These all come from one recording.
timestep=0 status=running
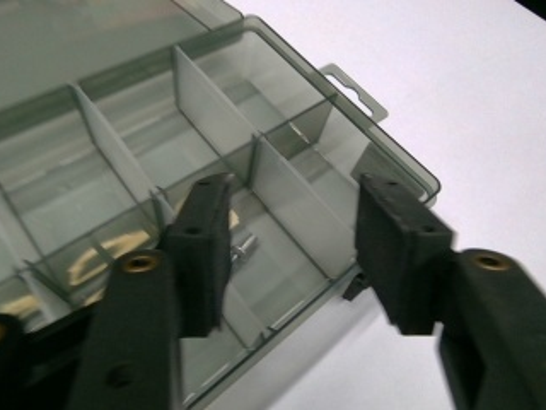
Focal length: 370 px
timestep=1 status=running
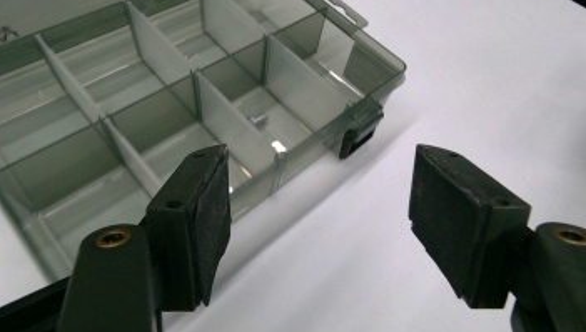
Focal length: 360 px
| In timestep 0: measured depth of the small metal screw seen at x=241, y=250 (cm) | 16.9 |
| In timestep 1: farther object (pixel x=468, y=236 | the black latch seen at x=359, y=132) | black latch seen at x=359, y=132 |
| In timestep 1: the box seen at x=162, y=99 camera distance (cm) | 17.5 |
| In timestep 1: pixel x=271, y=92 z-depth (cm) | 22.9 |
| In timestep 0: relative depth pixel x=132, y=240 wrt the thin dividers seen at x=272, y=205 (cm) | -2.9 |
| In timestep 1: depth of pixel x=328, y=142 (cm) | 19.2 |
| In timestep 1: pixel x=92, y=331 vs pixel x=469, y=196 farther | pixel x=469, y=196 |
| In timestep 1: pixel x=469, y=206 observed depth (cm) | 7.7 |
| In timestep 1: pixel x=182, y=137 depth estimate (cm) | 20.4 |
